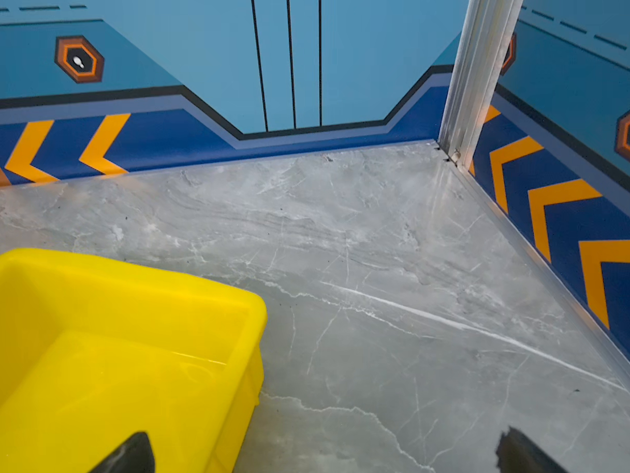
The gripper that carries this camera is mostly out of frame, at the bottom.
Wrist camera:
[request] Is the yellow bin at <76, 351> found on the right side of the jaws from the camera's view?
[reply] No.
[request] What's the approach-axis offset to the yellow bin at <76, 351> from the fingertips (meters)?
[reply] 0.136 meters.
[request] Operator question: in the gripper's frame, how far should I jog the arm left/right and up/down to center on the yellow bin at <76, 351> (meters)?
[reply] Left by 0.179 meters / down by 0.089 meters.
